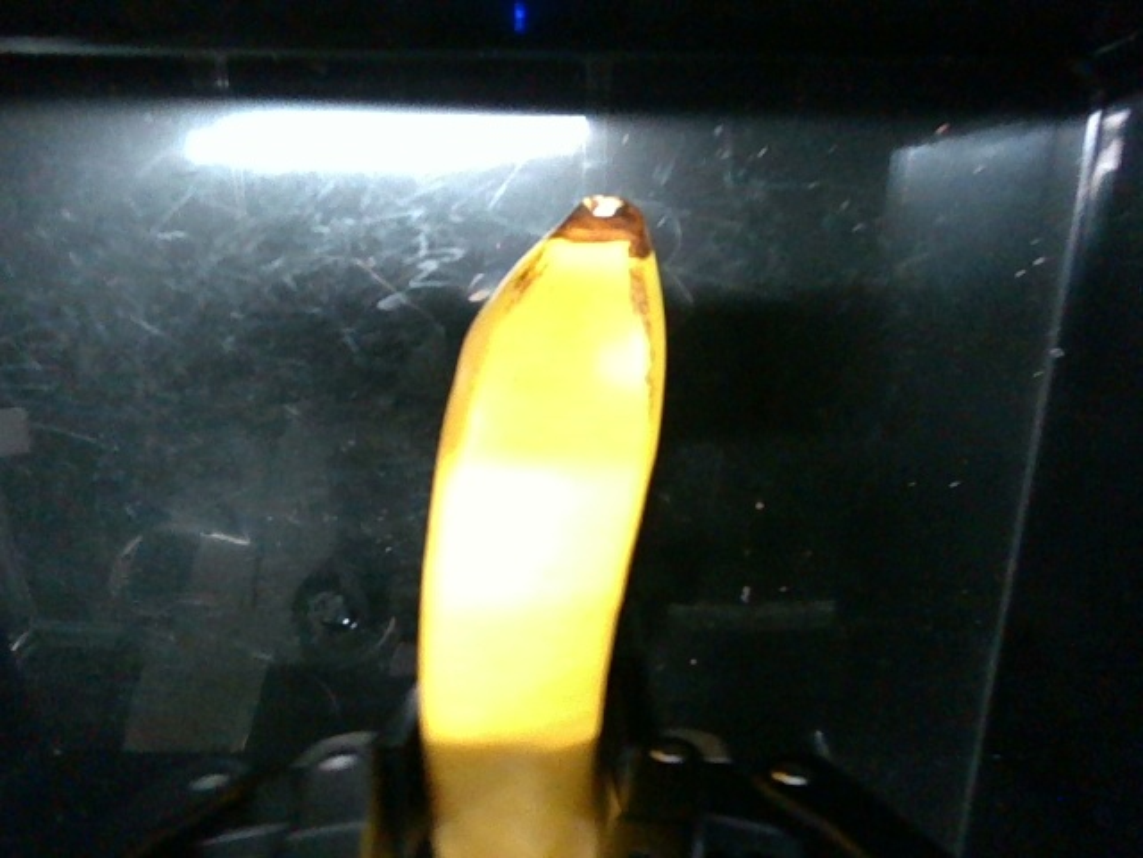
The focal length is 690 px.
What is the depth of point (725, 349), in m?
0.14
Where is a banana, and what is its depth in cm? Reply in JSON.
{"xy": [549, 437], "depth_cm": 10.7}
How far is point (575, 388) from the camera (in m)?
0.11
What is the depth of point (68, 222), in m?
0.13
